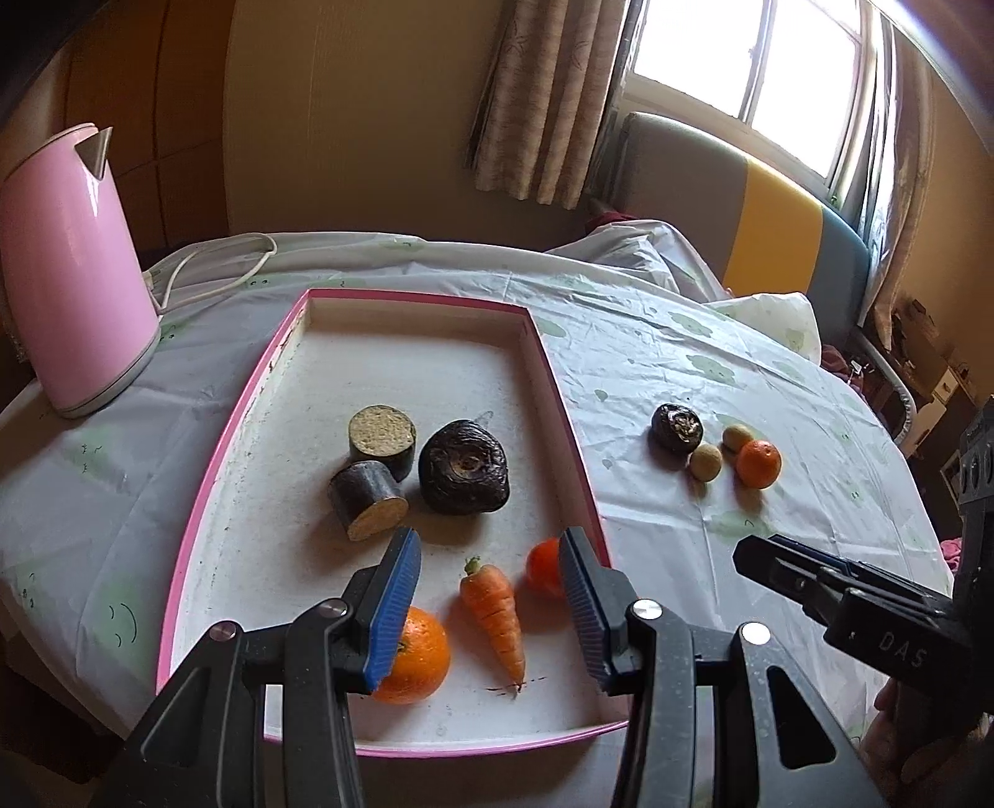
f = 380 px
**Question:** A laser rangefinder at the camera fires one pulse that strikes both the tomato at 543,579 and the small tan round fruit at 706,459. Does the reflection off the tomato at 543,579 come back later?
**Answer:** No.

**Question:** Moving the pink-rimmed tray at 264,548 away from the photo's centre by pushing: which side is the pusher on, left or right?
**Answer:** Right.

